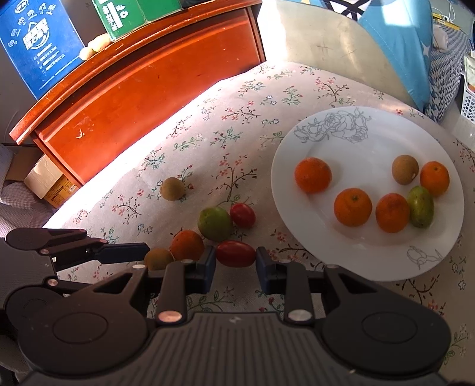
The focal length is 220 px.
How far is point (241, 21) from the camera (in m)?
0.312
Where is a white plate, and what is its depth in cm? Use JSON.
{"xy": [360, 141], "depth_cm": 20.7}
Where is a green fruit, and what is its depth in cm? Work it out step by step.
Pixel: (215, 224)
Edges: (197, 224), (232, 224)
Size in the image = 232 - 197 = 35 px
True size ≈ 2.9 cm
Depth = focal length · true size / size in the image = 220 · 2.9 / 35 = 18.2 cm
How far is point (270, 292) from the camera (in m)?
0.096
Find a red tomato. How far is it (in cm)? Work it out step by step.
Pixel: (233, 254)
Edges: (235, 240), (235, 267)
Size in the image = 267 - 240 = 27 px
True size ≈ 1.7 cm
Depth = focal length · true size / size in the image = 220 · 1.7 / 27 = 13.9 cm
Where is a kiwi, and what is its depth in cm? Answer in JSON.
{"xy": [404, 165], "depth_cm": 15.2}
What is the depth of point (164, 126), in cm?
34.6
